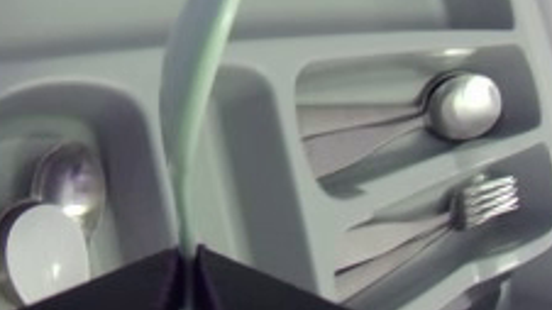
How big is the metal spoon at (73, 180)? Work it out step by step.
Physical span ~ 2.6 cm
Edges: (41, 158), (103, 202)
Span in pixels = sqrt((103 - 41)**2 + (202 - 158)**2) = 76 px
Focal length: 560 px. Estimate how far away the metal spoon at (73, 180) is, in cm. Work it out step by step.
Depth = focal length * physical span / span in pixels = 560 * 2.6 / 76 = 19.2 cm
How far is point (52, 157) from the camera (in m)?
0.17
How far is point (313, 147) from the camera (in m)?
0.26
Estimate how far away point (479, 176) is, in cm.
32.8
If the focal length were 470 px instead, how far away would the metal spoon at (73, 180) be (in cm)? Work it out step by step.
Depth = focal length * physical span / span in pixels = 470 * 2.6 / 76 = 16.1 cm
